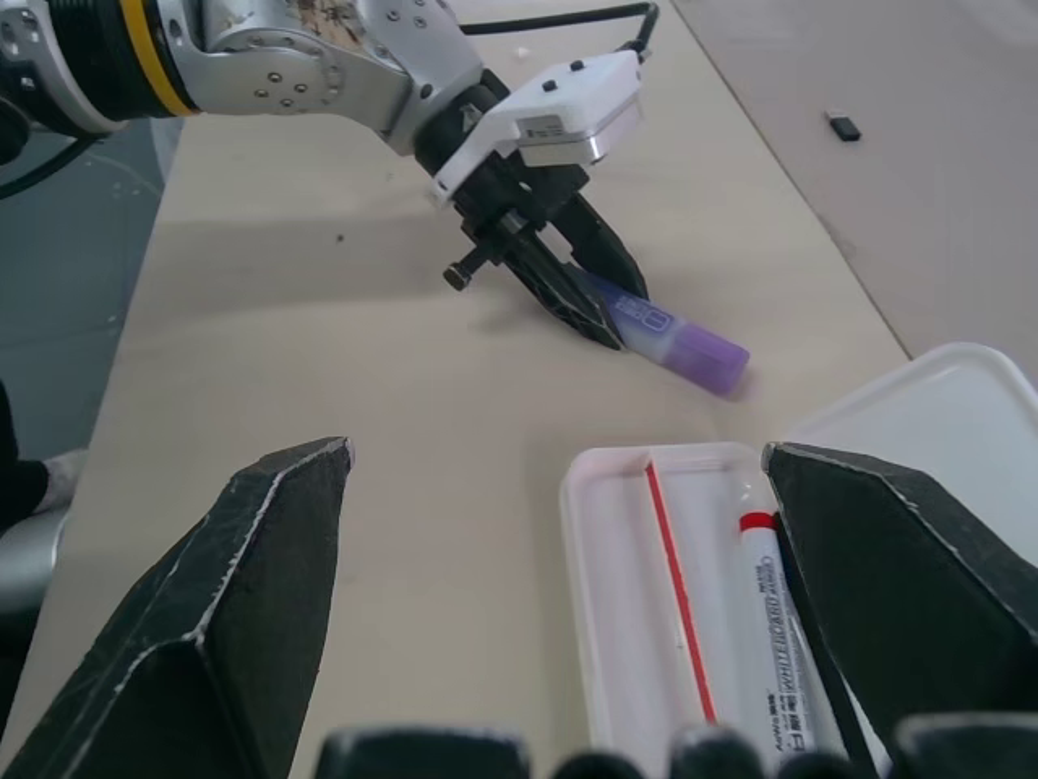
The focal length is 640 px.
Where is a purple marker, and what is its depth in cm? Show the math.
Pixel: (660, 336)
Edge pixels: (608, 310), (740, 376)
Span in the image = sqrt((740 - 608)^2 + (376 - 310)^2) = 148 px
True span ≈ 7.0 cm
Distance from the camera = focal length * true span / span in the image = 640 * 7.0 / 148 = 30.3 cm
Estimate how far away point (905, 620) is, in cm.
7.1
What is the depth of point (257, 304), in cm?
32.2
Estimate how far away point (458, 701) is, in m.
0.217
